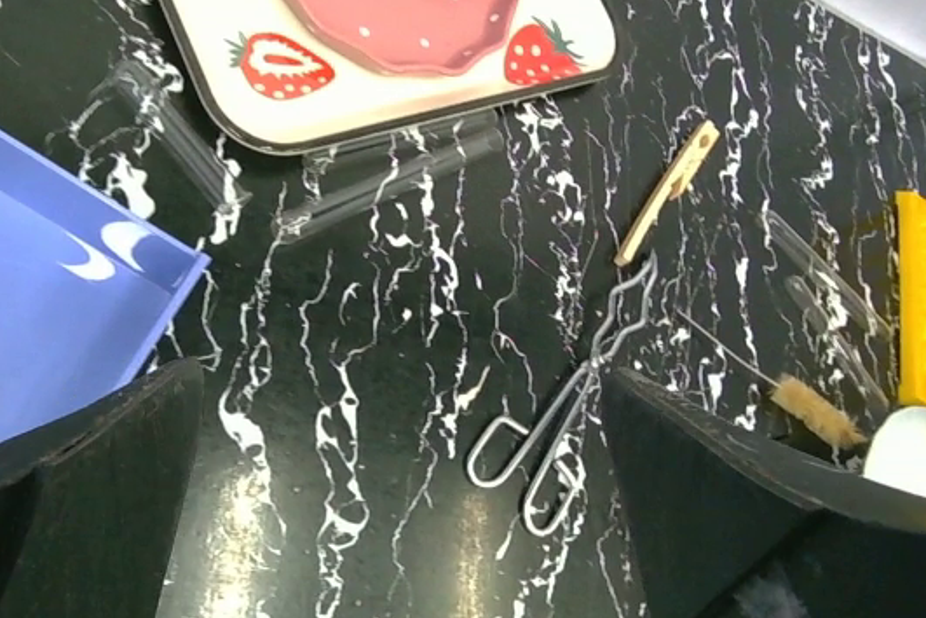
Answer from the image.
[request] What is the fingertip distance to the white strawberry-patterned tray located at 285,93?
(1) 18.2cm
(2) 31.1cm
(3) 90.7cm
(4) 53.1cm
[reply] (2) 31.1cm
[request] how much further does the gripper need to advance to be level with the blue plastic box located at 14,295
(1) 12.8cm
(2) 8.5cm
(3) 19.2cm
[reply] (1) 12.8cm
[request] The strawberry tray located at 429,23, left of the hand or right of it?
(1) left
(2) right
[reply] (2) right
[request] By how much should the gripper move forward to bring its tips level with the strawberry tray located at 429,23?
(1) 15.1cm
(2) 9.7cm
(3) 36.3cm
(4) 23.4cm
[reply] (3) 36.3cm
